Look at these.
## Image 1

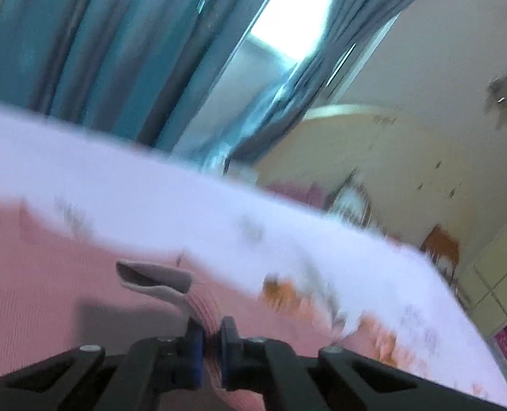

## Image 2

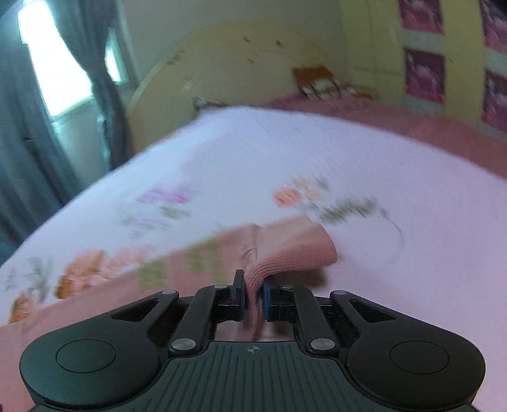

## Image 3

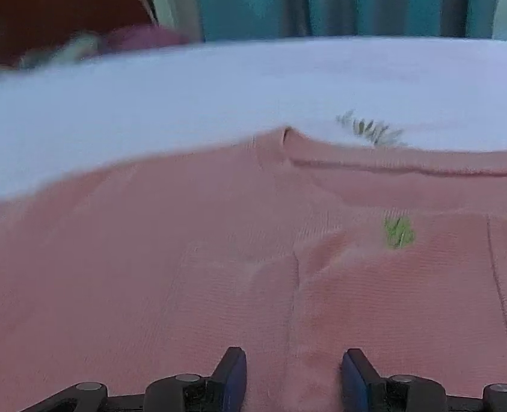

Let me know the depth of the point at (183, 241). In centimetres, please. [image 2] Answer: 26.2
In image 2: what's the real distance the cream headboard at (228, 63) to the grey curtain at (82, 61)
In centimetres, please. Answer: 86.8
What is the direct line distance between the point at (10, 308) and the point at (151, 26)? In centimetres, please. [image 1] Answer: 112.2
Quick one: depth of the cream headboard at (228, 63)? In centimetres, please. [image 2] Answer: 123.5
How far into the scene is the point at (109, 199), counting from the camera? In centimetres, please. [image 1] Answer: 35.4
